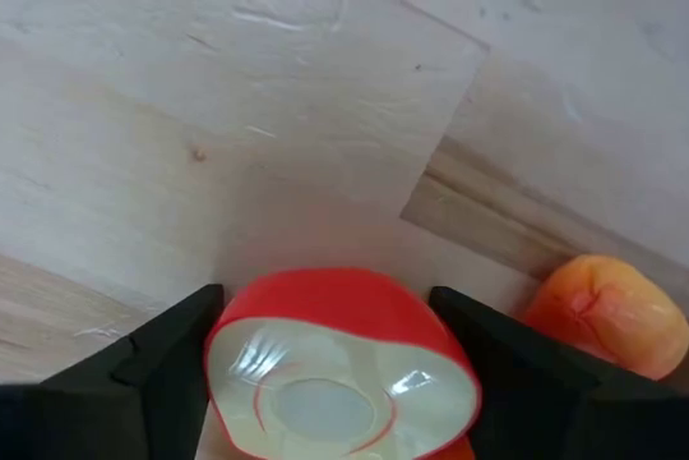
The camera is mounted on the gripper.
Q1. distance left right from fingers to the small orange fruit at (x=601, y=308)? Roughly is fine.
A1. right by 0.06 metres

